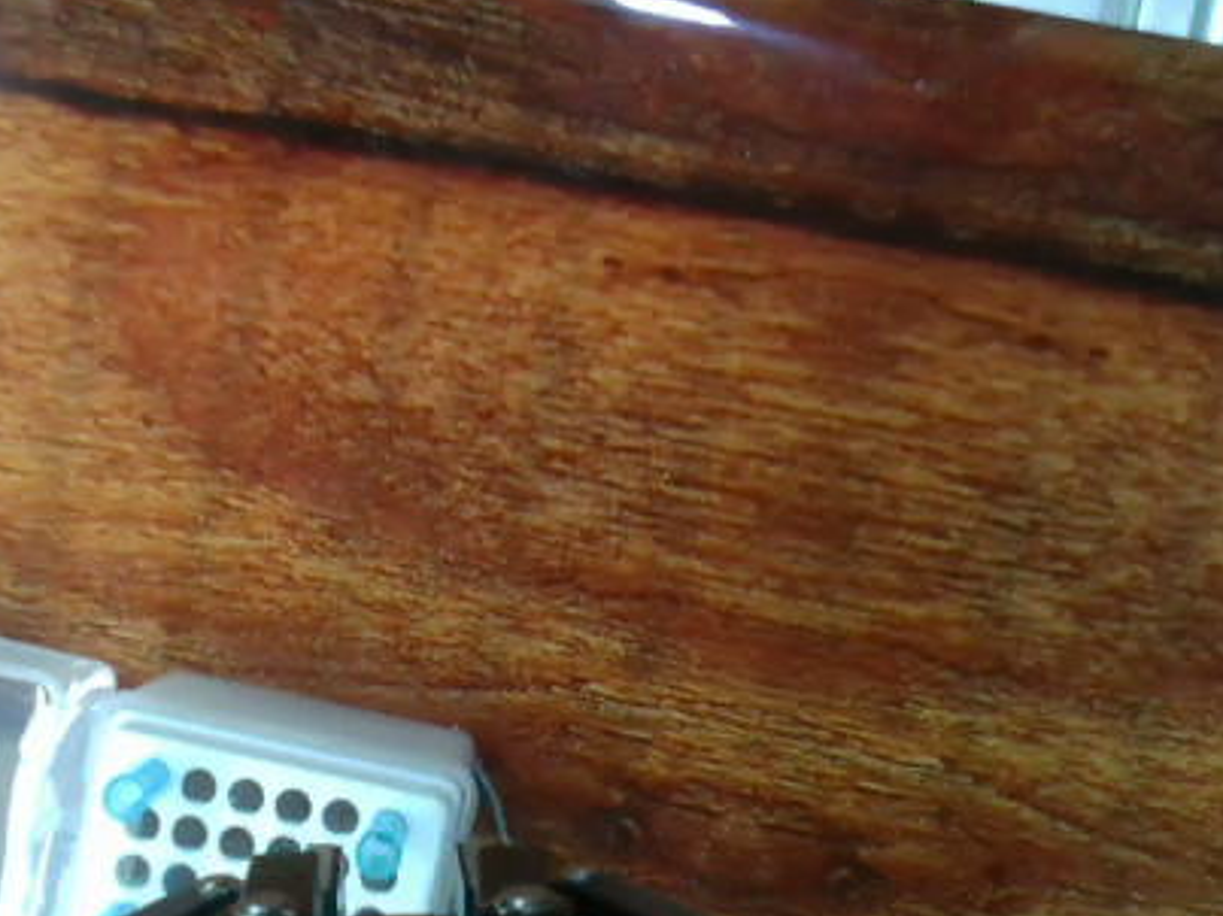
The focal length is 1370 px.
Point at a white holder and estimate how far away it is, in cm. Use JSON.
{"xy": [250, 817], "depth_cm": 29.8}
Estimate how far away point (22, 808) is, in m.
0.36
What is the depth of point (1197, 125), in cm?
33.4
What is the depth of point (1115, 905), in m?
0.34
